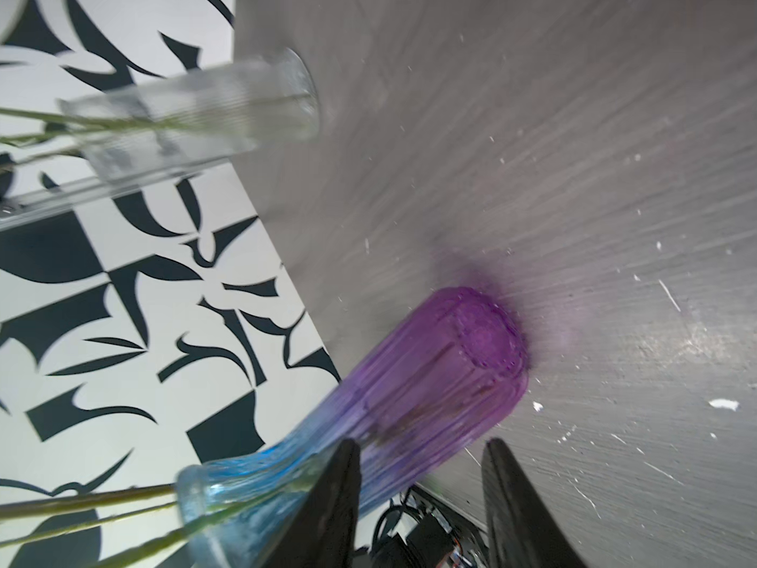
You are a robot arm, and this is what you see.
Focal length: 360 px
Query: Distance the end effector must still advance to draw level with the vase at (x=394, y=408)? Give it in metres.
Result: 0.106
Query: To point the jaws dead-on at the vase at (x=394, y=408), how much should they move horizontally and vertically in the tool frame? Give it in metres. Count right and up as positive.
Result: (-0.017, -0.105)
